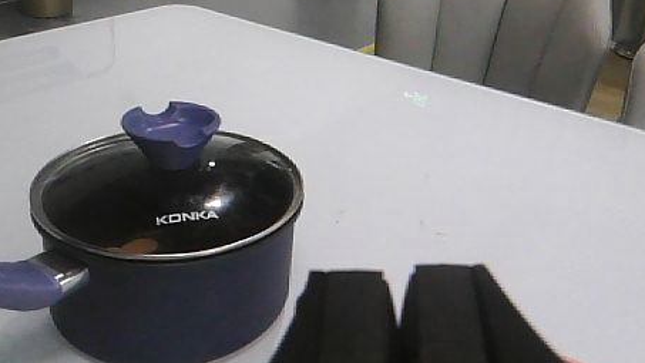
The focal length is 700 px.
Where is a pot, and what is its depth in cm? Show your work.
Location: (165, 218)
Opposite edges: (89, 354), (154, 115)
Apparent size = √((154 − 89)² + (354 − 115)²) = 248 px
True size ≈ 15.1 cm
Distance = focal length × true size ÷ apparent size = 700 × 15.1 ÷ 248 = 42.6 cm
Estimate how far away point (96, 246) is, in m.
0.396
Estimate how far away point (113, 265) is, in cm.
39.1
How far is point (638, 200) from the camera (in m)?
0.723
